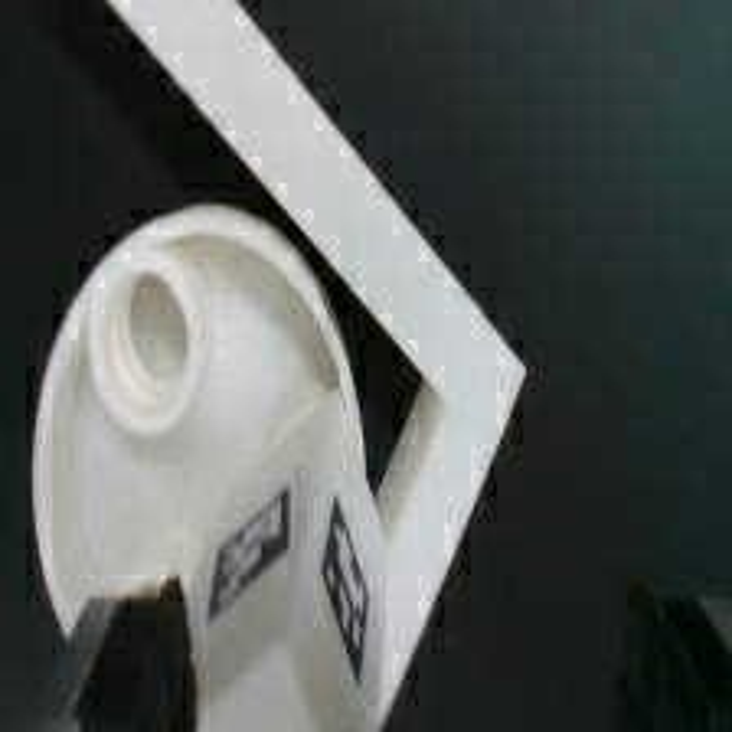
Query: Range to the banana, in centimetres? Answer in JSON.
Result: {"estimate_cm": null}
Query: Depth to point x=181, y=73, please. I need it in centimetres. Answer in JSON.
Result: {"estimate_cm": 14.8}
Query: Is a round socket visible? Answer in JSON.
Result: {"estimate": true}
